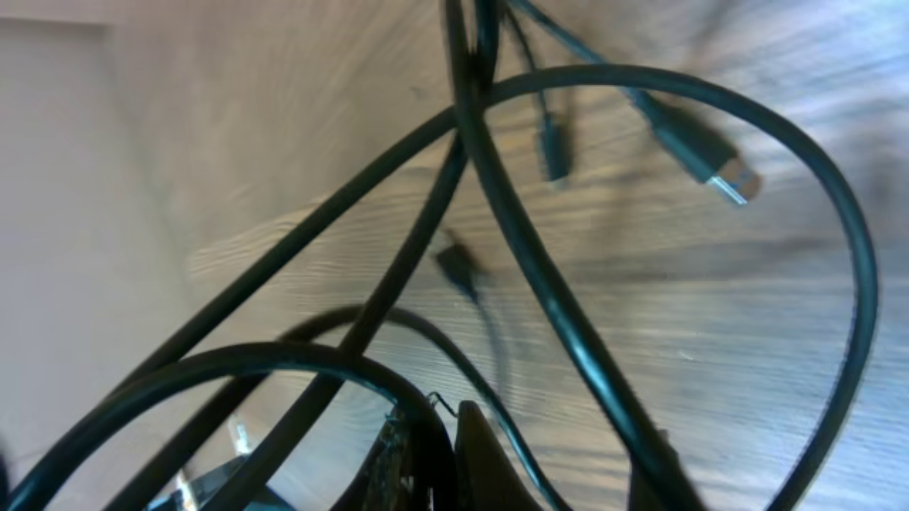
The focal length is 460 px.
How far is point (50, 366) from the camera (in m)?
0.68
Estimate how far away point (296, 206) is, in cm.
40.5
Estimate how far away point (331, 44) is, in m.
0.30
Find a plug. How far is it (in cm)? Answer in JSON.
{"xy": [699, 148], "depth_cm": 15.9}
